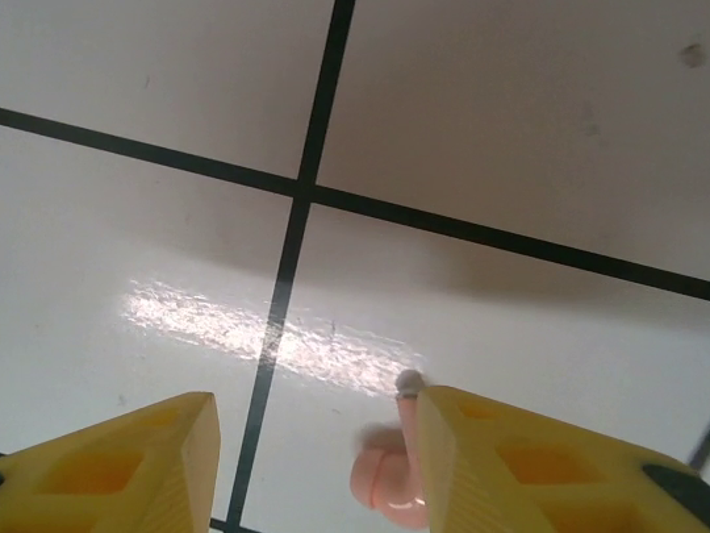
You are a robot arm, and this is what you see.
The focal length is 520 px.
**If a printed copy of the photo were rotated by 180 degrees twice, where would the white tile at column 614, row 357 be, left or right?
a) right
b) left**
a

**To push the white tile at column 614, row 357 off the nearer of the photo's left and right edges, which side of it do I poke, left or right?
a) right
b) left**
b

